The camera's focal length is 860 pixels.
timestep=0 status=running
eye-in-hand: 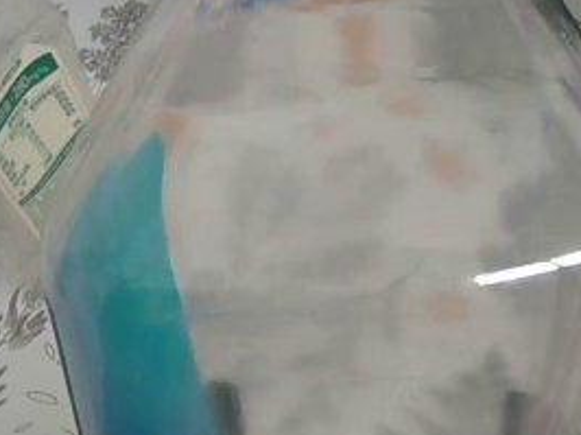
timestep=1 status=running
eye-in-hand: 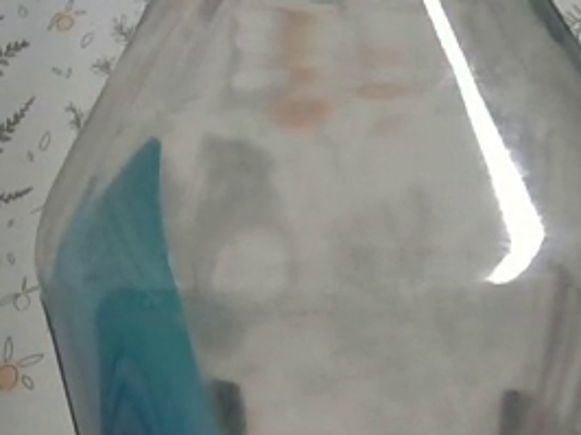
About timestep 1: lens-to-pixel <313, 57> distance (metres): 0.066
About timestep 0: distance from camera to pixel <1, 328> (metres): 0.361
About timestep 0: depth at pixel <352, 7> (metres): 0.068
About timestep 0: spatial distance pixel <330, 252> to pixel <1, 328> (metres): 0.324
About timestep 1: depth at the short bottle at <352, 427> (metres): 0.063
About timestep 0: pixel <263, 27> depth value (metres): 0.071
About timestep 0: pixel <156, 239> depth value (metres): 0.067
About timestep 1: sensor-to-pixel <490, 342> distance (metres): 0.062
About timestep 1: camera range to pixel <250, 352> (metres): 0.063
